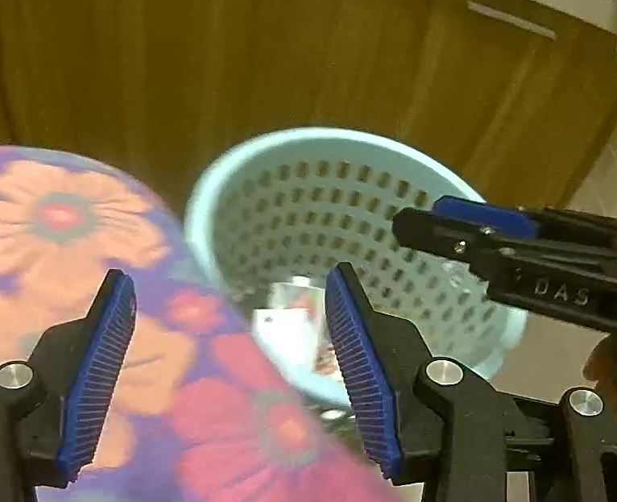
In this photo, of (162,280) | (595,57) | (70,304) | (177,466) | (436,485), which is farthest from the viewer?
(595,57)

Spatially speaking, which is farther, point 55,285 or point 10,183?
point 10,183

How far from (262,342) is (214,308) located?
2.9 cm

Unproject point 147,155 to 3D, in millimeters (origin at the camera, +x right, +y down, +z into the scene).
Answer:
(-295, -172, 862)

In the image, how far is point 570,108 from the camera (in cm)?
69.6

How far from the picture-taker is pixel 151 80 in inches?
29.10

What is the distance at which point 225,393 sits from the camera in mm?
217

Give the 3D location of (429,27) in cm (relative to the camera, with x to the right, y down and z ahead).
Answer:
(17.9, -30.2, 63.1)

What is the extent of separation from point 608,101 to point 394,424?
0.806m

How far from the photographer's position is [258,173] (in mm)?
426

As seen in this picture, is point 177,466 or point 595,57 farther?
point 595,57

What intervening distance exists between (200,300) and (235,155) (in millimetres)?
186

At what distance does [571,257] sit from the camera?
169 millimetres

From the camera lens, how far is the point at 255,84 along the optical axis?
2.397 feet

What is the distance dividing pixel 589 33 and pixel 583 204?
318 mm

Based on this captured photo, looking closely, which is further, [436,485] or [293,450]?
[293,450]

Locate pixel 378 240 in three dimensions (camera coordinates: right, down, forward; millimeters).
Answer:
(74, -10, 522)

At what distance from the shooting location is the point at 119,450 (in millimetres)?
189

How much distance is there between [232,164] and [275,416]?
9.04 inches

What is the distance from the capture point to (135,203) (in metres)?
0.283

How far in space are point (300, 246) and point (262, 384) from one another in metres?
0.314

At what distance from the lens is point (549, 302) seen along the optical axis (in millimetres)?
165

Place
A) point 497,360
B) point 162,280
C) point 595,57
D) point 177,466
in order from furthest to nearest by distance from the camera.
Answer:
point 595,57 > point 497,360 > point 162,280 > point 177,466
